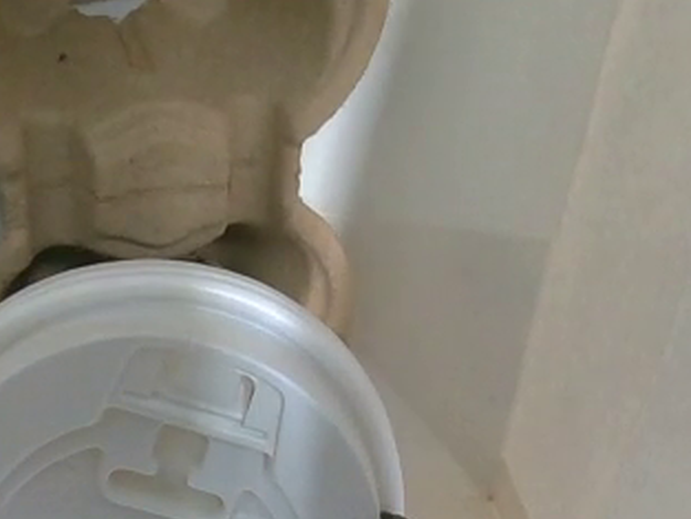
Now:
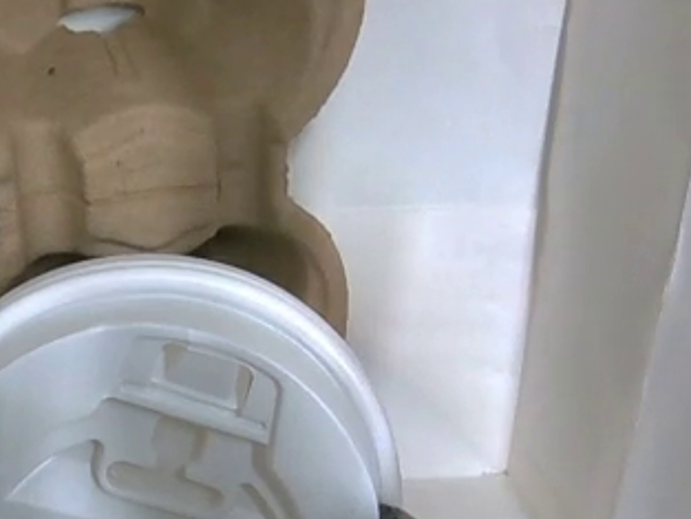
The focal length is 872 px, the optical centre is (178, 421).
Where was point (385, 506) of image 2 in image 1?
on the gripper
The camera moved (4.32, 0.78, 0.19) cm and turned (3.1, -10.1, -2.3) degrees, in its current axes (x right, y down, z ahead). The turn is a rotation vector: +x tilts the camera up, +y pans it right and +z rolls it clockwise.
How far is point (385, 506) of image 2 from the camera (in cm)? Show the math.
In image 1: it moves with the camera, so can't triangulate
Depth by eye ~ 13.6 cm
